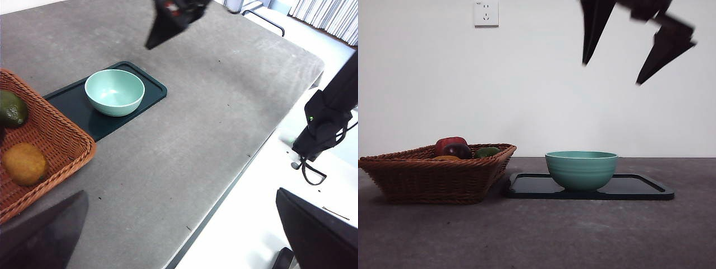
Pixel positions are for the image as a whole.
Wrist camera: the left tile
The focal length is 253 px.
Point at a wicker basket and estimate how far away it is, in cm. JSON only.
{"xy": [62, 140], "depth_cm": 45.7}
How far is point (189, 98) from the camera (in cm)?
65.4
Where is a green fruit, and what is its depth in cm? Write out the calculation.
Pixel: (12, 108)
Opposite edges: (13, 93), (13, 127)
Span in the image = 127 − 93 = 34 px
True span ≈ 6.2 cm
Distance from the camera = focal length × true span ÷ span in the image = 253 × 6.2 ÷ 34 = 46.1 cm
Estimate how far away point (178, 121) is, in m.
0.590
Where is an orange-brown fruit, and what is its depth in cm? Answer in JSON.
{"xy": [24, 162], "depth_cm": 39.0}
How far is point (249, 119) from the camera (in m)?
0.646
